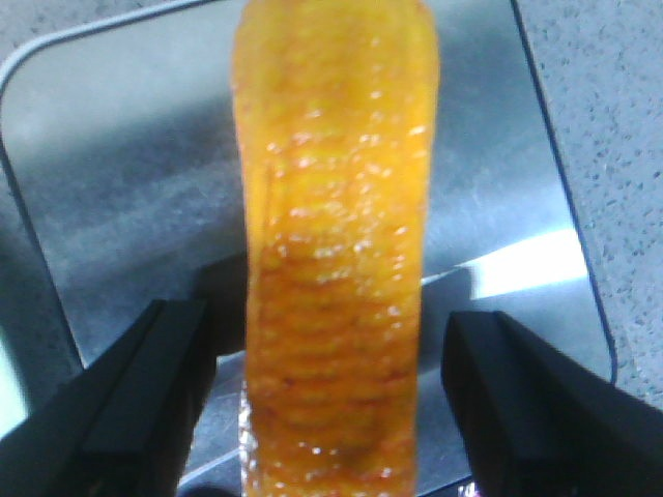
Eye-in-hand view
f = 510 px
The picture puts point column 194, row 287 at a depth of 12.6 cm.
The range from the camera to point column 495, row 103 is 13.5 cm.
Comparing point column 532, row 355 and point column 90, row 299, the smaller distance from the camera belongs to point column 532, row 355.
